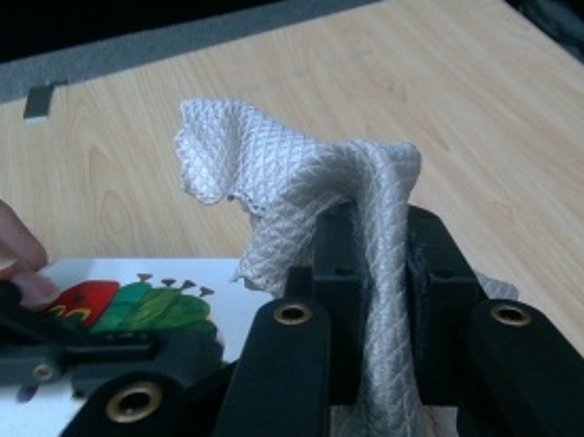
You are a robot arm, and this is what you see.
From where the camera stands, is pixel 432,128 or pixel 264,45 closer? Pixel 432,128
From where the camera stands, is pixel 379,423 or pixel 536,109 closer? Pixel 379,423
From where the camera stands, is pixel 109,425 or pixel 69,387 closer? Pixel 109,425
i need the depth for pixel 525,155 387 mm
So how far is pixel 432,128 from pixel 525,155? 85 mm
